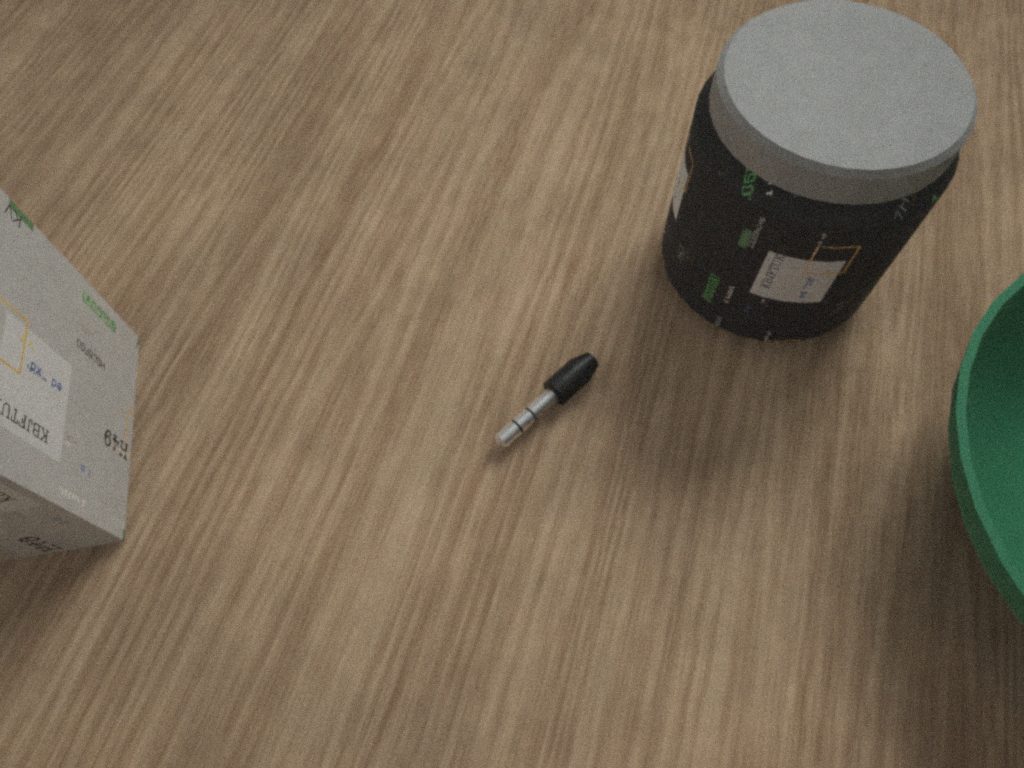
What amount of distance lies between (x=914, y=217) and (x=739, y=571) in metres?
0.13

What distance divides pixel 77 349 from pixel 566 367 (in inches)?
7.03

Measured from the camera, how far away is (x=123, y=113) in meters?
0.37

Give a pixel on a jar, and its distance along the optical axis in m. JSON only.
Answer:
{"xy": [812, 165], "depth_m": 0.219}

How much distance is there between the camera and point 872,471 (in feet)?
0.91

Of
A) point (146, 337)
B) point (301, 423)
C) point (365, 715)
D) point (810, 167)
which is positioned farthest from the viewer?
point (146, 337)

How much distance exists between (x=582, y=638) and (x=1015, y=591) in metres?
0.13

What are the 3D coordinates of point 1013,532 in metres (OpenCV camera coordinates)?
(0.179, 0.053, 0.259)

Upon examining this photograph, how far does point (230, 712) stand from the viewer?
0.795 ft

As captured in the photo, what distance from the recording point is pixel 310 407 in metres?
0.29

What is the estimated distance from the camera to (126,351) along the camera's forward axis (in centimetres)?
29.6

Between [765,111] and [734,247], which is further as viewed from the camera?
[734,247]

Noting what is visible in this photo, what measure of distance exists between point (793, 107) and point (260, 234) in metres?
0.23

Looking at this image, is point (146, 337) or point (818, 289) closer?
point (818, 289)

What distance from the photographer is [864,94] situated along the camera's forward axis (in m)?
0.23

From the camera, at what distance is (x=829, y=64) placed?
23.8 centimetres

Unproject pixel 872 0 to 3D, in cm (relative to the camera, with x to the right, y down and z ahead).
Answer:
(19.9, -21.2, 40.1)

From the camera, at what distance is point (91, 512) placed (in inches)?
9.85
